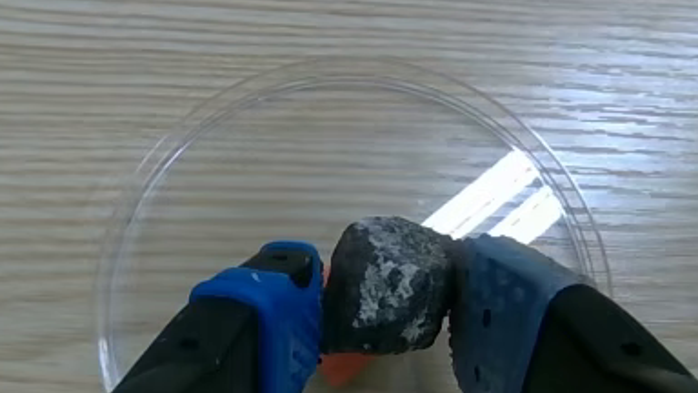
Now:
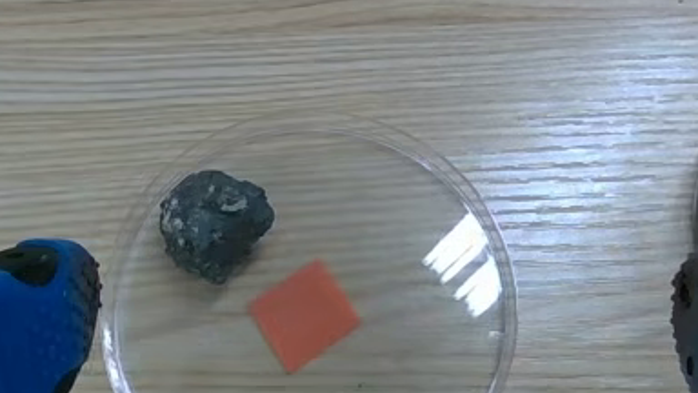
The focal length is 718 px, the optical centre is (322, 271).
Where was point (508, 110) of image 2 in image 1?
[557, 97]
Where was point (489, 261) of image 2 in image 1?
hidden
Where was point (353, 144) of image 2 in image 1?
[363, 121]
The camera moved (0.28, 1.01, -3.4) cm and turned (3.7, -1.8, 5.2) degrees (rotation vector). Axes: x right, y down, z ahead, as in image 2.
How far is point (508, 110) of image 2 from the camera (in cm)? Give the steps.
Same point in image 1: (557, 97)
Lens distortion: small
With the camera's turn undone = (557, 97) rotated by (-3.7, 1.8, -5.2) degrees = (564, 122)
Disparity in x = 564 − 508 = 56 px
Pixels from centre = 564 − 322 = 242 px
Depth = (focal length × move right − pixels from centre × move ahead) ÷ disparity = (718 × 0.28 − 242 × (-3.4)) ÷ 56 = (201.04 − (-822.8)) ÷ 56 = 1023.84 ÷ 56 = 18.3 cm
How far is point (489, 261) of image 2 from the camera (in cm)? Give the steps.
Same point in image 1: hidden, so can't triangulate
Estimated depth ≈ 17.1 cm
